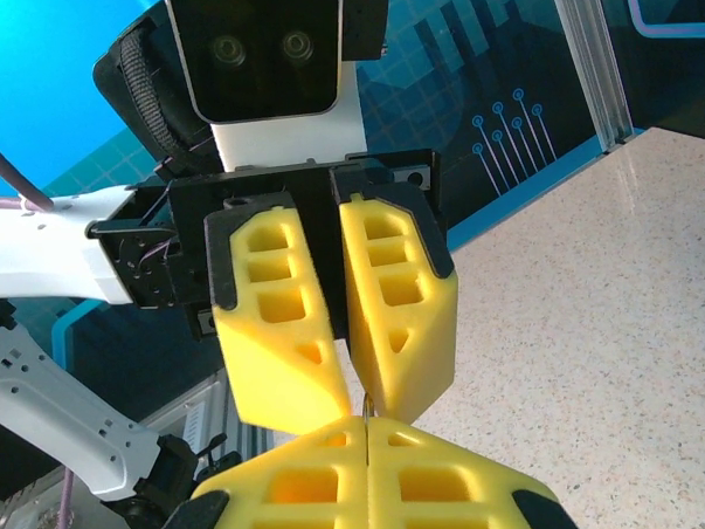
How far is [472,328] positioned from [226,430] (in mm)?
397

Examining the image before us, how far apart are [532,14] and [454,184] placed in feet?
0.873

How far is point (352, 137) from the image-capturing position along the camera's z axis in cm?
16.3

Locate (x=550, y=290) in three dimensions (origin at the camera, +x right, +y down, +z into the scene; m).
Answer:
(0.238, 0.032, 0.545)

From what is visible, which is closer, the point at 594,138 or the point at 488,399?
the point at 488,399

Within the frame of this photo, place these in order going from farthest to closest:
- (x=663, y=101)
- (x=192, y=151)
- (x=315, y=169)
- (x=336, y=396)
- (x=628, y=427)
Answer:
1. (x=663, y=101)
2. (x=628, y=427)
3. (x=192, y=151)
4. (x=315, y=169)
5. (x=336, y=396)

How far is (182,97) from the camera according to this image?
0.651ft

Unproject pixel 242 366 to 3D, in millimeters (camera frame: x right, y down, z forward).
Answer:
(-25, 23, 104)

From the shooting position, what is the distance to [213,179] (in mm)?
147

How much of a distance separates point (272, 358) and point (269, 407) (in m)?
0.015

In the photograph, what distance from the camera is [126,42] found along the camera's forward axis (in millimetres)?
189

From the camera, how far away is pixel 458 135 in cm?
71.8

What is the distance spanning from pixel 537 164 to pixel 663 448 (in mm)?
519

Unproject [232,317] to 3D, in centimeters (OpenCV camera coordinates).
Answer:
(-2.7, 1.2, 10.3)

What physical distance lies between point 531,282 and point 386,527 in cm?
56.3

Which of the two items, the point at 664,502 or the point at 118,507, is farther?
the point at 118,507

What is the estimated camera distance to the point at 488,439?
1.462ft

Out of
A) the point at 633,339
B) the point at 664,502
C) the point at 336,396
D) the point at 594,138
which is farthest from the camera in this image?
the point at 594,138

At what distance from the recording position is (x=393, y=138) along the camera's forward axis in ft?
2.303

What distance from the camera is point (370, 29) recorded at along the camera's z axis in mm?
130

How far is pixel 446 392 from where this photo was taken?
1.697 ft

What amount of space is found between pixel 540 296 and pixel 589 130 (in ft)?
1.223

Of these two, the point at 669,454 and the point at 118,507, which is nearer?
the point at 669,454
